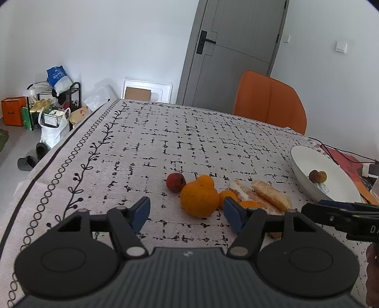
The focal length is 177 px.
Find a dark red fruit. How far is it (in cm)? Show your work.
Location: (176, 182)
Edge pixels: (169, 190), (181, 173)
Apparent size = sqrt((181 - 169)^2 + (190 - 173)^2) = 21 px
Actual size ≈ 2.5 cm
Distance from the camera = focal length * actual size / apparent size = 177 * 2.5 / 21 = 21.1 cm
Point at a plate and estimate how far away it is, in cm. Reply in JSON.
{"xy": [305, 158], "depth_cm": 33.7}
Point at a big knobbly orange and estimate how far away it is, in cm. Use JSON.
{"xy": [199, 197], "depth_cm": 17.6}
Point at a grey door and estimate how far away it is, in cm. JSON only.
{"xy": [232, 47], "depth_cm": 138.4}
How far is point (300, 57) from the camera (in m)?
1.079
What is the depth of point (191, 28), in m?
1.260
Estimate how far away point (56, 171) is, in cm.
18.5
